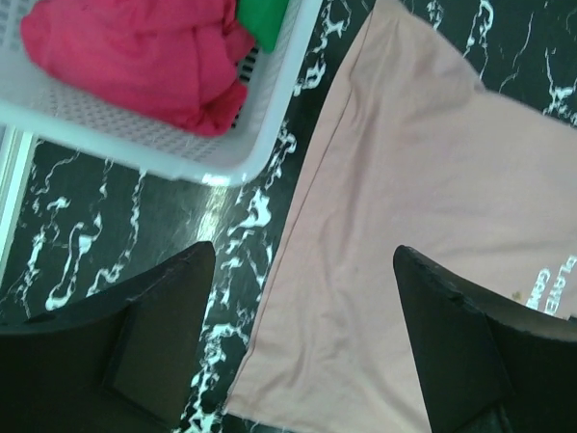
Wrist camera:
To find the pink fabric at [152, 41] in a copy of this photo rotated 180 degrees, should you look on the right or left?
Right.

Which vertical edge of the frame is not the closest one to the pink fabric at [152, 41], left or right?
Right.

